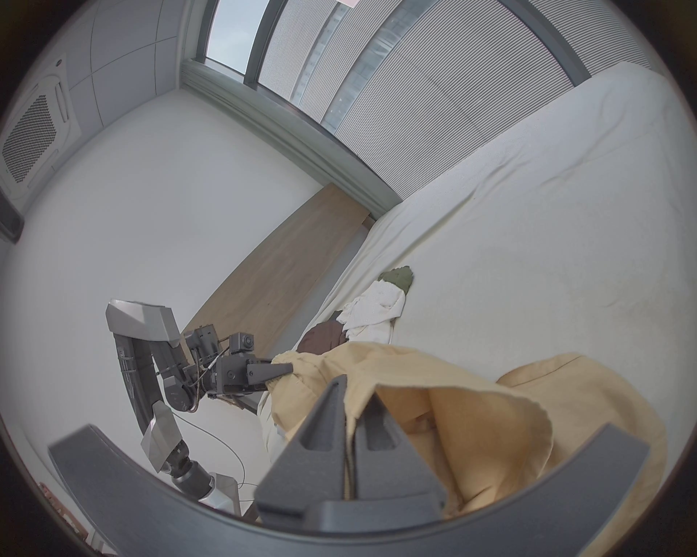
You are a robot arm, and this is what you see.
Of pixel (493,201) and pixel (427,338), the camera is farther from pixel (493,201).
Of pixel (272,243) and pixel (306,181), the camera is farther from pixel (306,181).
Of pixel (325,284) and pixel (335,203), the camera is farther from pixel (335,203).
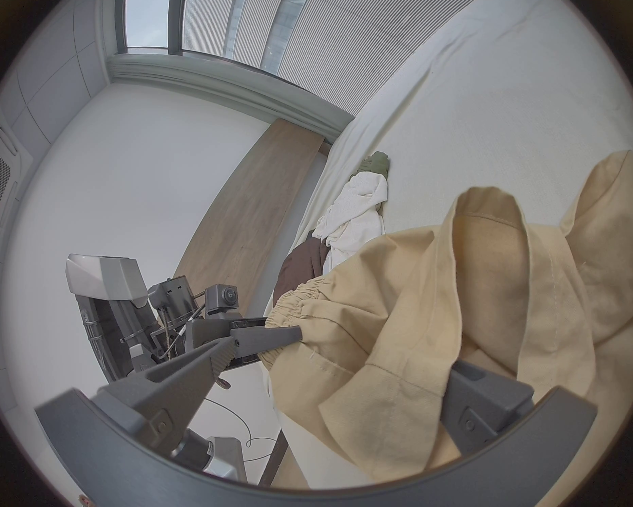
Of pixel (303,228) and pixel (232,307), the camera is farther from pixel (303,228).
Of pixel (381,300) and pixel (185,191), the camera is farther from pixel (185,191).
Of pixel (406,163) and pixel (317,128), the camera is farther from pixel (317,128).
